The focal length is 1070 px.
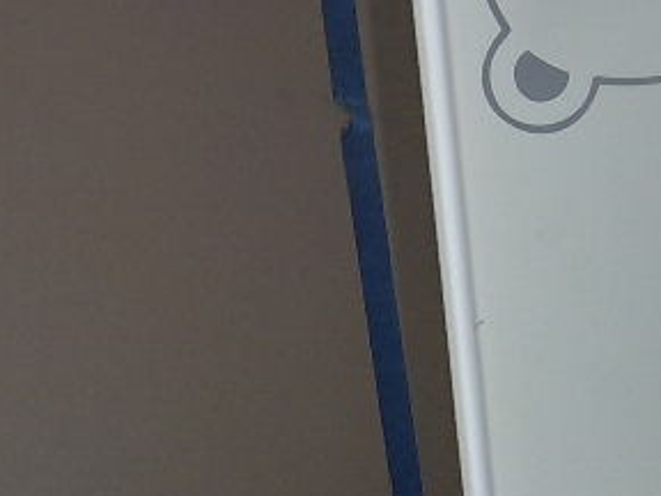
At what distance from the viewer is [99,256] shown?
0.323m

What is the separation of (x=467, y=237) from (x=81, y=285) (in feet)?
0.389

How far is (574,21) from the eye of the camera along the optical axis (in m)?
0.319

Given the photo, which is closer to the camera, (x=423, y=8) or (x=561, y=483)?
(x=423, y=8)

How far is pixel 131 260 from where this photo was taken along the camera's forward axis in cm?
32.4

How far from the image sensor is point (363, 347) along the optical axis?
333 mm

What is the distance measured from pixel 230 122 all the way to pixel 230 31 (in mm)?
27

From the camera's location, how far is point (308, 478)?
13.38 inches

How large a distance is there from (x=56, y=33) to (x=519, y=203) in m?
0.148

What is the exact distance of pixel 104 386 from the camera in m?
0.330

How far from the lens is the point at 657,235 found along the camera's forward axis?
1.092ft

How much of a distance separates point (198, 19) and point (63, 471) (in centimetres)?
14.7

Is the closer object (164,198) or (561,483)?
(164,198)

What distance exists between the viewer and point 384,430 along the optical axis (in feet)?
1.111

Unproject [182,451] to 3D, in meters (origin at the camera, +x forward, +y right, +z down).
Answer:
(0.336, -0.047, 0.064)

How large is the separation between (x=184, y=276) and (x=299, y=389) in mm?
50

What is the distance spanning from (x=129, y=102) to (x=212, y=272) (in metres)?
0.057

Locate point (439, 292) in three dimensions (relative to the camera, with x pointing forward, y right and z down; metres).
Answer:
(0.332, 0.033, 0.014)

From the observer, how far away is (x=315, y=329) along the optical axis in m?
0.331

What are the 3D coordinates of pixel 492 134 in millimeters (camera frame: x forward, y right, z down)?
(323, 49, -34)
